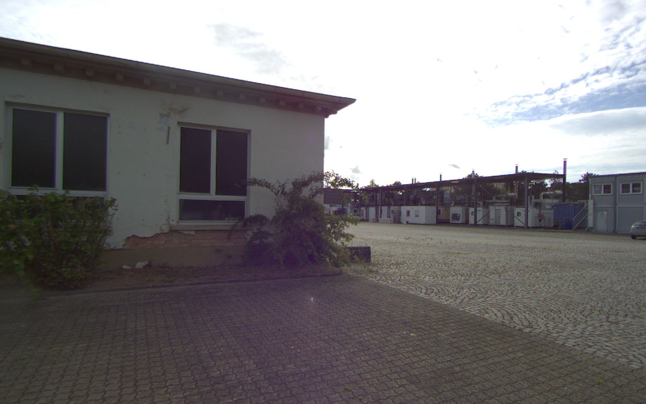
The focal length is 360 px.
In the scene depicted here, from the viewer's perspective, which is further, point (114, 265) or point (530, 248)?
point (530, 248)

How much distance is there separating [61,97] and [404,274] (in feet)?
25.6

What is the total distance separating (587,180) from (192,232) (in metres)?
44.6

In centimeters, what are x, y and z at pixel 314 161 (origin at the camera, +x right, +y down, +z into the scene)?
(-22, -101, 950)

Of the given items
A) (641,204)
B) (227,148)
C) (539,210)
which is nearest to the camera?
(227,148)

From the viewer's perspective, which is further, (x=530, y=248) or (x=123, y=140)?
(x=530, y=248)

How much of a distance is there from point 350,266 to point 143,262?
4.64m

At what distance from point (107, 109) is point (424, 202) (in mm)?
64458

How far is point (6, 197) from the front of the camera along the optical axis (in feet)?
18.7

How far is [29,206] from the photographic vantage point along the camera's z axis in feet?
18.8

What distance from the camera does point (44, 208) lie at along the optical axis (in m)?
5.72

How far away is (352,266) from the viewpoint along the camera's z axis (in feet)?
29.2

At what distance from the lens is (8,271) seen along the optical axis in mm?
5585

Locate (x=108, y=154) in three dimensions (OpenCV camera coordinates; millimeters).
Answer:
(-4392, -925, 7356)

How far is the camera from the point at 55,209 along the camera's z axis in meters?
5.85

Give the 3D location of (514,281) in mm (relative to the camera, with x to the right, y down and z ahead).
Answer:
(4040, 1602, 7645)

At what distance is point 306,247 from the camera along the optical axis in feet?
24.9

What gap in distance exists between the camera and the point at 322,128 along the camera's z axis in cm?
971

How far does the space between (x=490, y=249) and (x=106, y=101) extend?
45.9ft

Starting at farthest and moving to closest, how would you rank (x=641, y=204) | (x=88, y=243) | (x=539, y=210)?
(x=539, y=210), (x=641, y=204), (x=88, y=243)

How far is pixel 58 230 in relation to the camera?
5686 mm

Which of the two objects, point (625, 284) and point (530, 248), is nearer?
point (625, 284)

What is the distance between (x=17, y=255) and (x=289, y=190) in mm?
4684
